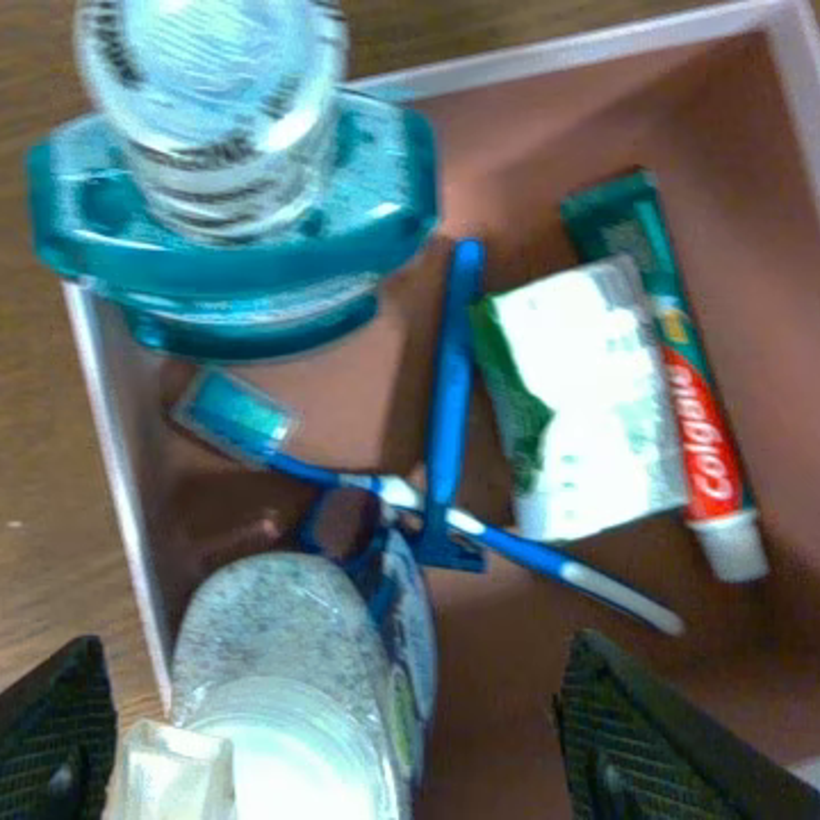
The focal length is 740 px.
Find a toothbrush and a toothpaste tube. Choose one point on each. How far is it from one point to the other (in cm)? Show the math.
Toothbrush: at (440, 554), depth: about 25.2 cm
Toothpaste tube: at (611, 212), depth: about 26.2 cm
Gap in the image plane: about 13.5 cm
Depth gap = 26.2 - 25.2 = 1.0 cm
Total distance = sqrt(gap in the image plane^2 + depth gap^2) = sqrt(13.5^2 + 1.0^2) = 13.5 cm
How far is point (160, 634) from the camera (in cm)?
16.7
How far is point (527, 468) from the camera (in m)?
0.240
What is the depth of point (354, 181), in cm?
12.9
